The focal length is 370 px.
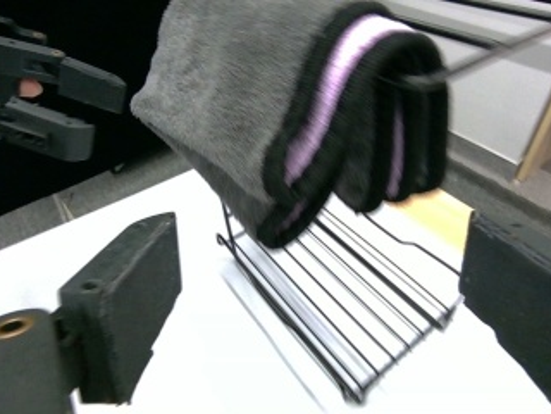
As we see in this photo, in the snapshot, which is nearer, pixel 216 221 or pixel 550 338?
pixel 550 338

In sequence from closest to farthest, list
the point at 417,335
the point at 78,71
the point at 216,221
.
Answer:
the point at 78,71, the point at 417,335, the point at 216,221

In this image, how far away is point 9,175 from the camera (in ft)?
3.941

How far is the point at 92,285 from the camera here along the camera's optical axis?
6.8cm

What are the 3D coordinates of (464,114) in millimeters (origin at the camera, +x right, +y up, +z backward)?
(725, 353, -1407)

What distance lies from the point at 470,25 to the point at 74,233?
4.464 ft

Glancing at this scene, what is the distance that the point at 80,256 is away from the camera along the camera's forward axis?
1.431 ft

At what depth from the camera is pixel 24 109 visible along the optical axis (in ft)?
0.651

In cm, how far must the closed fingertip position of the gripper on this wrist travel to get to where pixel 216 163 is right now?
6.6

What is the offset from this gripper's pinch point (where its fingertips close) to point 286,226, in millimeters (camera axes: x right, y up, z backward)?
(-8, 0, -41)

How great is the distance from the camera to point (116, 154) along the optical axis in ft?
4.591

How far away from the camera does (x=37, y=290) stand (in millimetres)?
402

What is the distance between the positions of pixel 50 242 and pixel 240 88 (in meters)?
0.401

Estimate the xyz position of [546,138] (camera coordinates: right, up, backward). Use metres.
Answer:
(0.944, 0.236, -1.261)

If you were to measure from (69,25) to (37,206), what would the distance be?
69.9 cm

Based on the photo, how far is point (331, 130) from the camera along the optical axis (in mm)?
131

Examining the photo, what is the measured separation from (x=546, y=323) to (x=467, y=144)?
1578 mm

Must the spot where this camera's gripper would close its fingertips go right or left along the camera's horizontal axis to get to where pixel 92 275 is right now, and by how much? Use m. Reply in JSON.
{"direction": "left", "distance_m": 0.046}

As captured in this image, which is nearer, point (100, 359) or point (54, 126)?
point (100, 359)

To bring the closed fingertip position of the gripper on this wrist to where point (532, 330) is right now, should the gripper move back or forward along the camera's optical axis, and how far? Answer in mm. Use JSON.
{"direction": "back", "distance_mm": 39}

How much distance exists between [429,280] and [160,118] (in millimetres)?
312

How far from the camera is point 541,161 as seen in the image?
137.8cm

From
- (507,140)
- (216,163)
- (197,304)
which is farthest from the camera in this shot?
(507,140)

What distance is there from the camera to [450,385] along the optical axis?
0.999 ft

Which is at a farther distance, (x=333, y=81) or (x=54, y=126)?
(x=54, y=126)

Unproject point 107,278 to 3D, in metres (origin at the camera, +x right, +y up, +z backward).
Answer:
(-0.030, -0.013, -0.069)

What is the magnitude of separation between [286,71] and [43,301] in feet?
1.259
